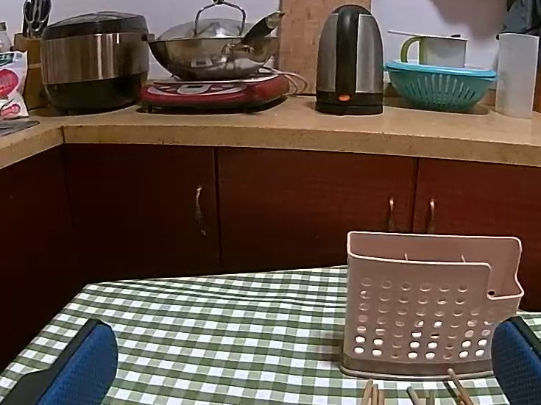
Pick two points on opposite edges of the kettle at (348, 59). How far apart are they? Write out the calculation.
True size ≈ 13.9 cm
Edge pixels: (318, 59), (383, 59)
Size in the image = 383 - 318 = 65 px
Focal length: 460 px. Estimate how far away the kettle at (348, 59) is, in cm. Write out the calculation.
Distance from the camera = focal length × true size / size in the image = 460 × 13.9 / 65 = 98.4 cm
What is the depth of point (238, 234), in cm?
88.6
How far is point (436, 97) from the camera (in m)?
1.04
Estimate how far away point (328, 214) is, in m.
0.85
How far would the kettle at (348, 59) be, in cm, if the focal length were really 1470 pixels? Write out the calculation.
Distance from the camera = focal length × true size / size in the image = 1470 × 13.9 / 65 = 314.4 cm
